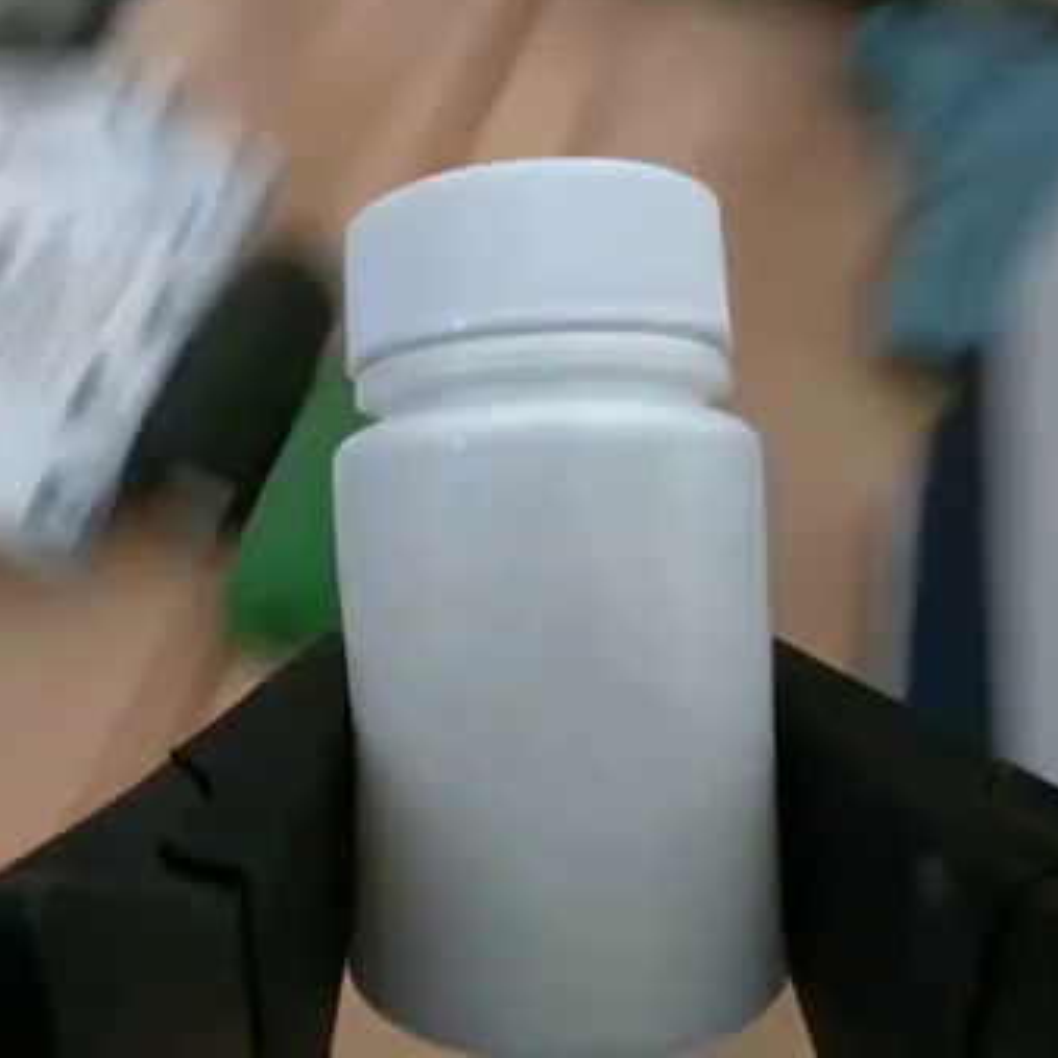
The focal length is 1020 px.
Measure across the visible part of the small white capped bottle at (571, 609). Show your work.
Real span ≈ 3.7 cm
Edges: (342, 620), (767, 601)
Span in pixels = √((767 - 342)² + (620 - 601)²) = 425 px
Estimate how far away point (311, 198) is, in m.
0.445
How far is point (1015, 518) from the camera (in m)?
0.248
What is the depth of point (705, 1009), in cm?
7.8
